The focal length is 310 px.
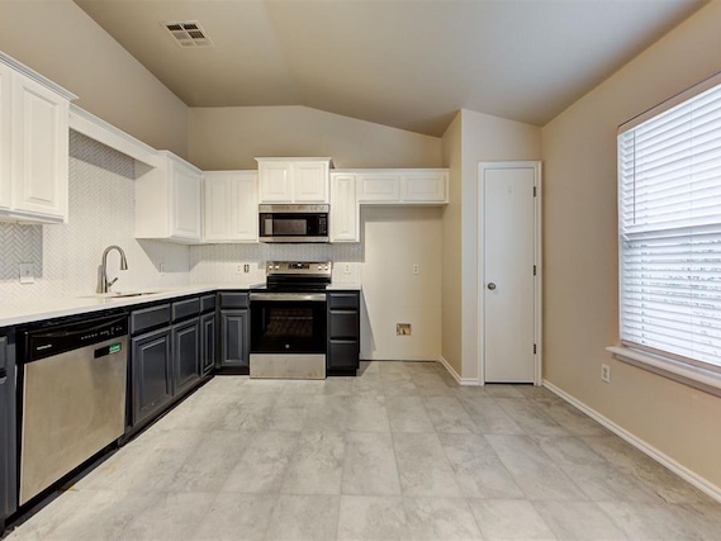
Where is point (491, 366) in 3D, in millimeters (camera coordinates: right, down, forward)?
(1301, 967, 3133)

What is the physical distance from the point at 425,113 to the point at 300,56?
136 centimetres

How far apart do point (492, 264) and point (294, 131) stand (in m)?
2.86

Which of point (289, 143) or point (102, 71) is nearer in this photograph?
point (102, 71)

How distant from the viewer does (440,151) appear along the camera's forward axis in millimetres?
3875

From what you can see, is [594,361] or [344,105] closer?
[594,361]

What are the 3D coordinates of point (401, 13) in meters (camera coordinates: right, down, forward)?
(0.27, -1.73, 2.08)

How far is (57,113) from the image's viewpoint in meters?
1.79

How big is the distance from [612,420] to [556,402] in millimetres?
486

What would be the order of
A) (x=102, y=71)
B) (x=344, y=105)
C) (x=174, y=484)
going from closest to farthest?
(x=174, y=484), (x=102, y=71), (x=344, y=105)

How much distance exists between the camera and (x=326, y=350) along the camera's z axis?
10.7 feet

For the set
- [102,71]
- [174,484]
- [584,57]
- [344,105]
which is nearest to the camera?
[174,484]

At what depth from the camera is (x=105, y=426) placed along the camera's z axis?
1800mm

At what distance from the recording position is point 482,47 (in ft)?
7.38

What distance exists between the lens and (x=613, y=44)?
1.99m

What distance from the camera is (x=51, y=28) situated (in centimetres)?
211

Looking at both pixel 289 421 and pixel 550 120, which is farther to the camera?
pixel 550 120

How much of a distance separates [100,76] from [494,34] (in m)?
3.13

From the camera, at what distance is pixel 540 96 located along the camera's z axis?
2644 millimetres

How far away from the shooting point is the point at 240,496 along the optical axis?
1572 millimetres

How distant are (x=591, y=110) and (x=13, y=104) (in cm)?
374

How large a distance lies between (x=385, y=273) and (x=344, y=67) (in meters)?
2.24

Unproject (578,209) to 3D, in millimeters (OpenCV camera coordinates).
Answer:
(1796, -503, 2608)
